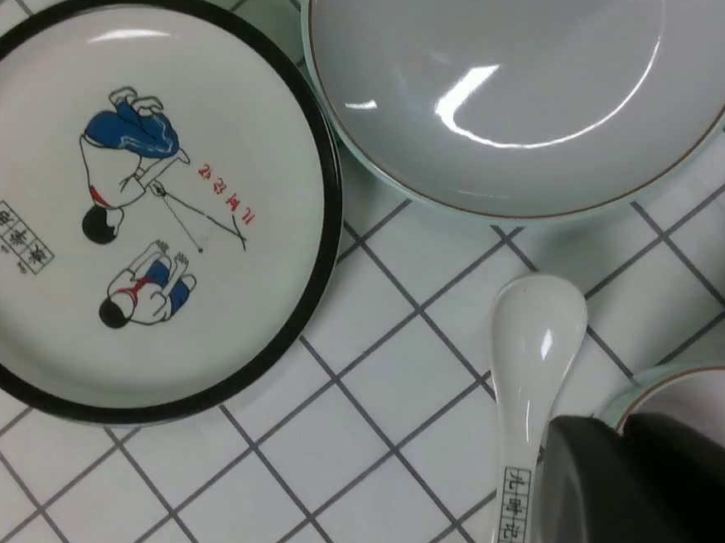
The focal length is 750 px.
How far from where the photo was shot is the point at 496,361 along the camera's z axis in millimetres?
310

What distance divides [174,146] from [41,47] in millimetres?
72

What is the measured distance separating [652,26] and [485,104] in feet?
0.237

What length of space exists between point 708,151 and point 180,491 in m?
0.264

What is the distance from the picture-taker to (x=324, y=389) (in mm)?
322

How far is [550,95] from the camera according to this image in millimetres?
317

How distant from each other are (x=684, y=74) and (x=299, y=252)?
0.169 m

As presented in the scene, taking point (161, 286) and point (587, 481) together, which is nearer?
point (587, 481)

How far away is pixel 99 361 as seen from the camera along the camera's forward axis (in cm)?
32.3

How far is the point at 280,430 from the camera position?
323 mm

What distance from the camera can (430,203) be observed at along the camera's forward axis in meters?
0.303

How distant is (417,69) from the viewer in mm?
319

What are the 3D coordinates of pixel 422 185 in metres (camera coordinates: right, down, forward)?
(0.025, -0.035, 0.307)

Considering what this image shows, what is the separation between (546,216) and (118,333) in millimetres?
188

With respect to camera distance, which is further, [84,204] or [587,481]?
[84,204]

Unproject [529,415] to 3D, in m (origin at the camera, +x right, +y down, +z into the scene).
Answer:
(0.068, 0.059, 0.311)

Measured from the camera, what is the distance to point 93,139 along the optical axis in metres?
0.329

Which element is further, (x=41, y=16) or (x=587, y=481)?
(x=41, y=16)

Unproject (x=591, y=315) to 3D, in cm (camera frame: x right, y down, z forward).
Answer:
(9.4, 1.8, 31.6)

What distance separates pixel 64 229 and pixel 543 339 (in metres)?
0.212

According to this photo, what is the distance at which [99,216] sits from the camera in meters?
0.328
